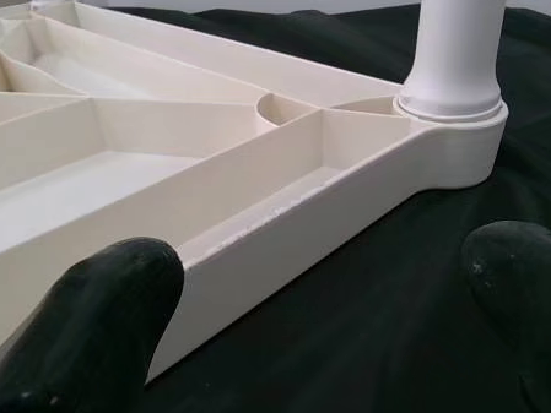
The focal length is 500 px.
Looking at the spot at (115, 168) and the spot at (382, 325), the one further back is the spot at (115, 168).
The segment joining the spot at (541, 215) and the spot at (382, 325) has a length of 0.101 m.
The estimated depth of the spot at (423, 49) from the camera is 0.219 m.
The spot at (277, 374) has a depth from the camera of 0.154 m.
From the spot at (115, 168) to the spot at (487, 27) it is 0.189 m.
